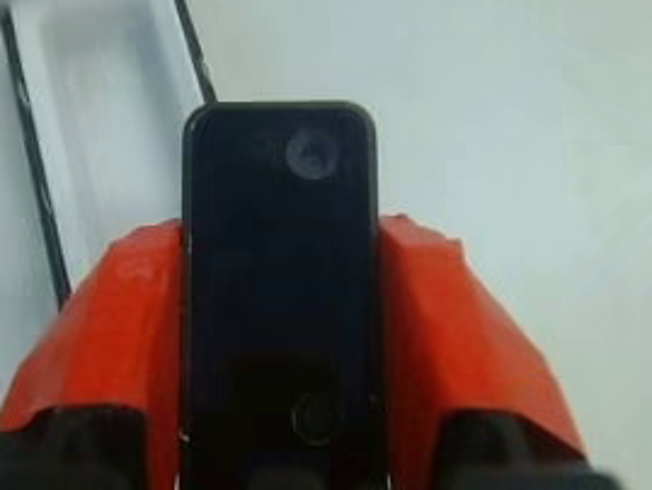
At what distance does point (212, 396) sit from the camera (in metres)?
0.099

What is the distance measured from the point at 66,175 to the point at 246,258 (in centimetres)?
8.6

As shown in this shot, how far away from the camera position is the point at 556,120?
0.675ft

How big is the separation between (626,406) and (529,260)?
0.042m

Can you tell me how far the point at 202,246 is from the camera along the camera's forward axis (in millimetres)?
104

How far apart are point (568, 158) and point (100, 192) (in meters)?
0.125

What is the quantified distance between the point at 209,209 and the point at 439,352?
0.041m

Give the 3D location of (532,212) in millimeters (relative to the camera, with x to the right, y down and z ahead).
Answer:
(54, -8, 195)

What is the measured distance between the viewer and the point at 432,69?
210mm

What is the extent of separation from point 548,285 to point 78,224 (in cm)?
11.7

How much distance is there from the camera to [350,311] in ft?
0.336

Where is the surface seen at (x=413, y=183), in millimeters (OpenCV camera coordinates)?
(23, -16, 197)

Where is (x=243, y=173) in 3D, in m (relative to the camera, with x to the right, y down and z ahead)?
(-0.012, -0.010, 0.106)

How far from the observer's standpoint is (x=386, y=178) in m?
0.197

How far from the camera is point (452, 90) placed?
20.7cm

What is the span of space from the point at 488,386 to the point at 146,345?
0.125ft

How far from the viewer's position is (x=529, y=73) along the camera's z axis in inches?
8.30

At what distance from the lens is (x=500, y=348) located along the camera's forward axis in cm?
8.3
